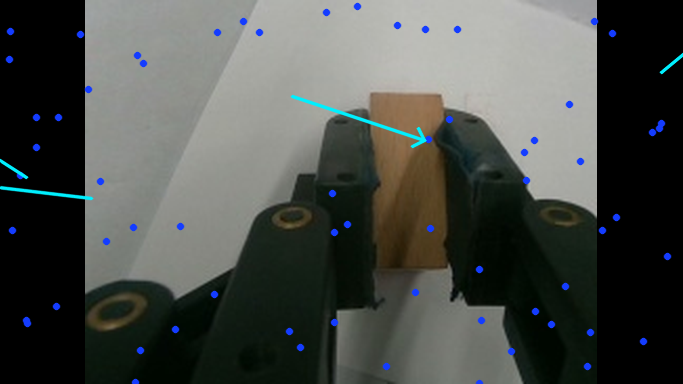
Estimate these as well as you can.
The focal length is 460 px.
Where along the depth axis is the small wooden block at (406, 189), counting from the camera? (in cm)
Approx. 10.0 centimetres
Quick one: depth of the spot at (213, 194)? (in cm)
Approx. 11.0 centimetres
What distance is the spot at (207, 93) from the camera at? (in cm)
Approx. 11.5 centimetres
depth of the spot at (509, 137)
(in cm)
Approx. 11.5 centimetres
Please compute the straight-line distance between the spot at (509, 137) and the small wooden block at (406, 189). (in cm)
Approx. 3.6 centimetres
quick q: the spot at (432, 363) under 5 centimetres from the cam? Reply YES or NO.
NO
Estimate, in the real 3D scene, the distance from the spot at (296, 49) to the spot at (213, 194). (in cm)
Approx. 4.2 centimetres
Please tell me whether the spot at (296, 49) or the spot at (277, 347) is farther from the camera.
The spot at (296, 49)
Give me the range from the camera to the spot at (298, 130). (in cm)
Approx. 11.4 centimetres
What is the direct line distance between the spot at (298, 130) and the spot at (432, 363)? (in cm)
Approx. 6.4 centimetres
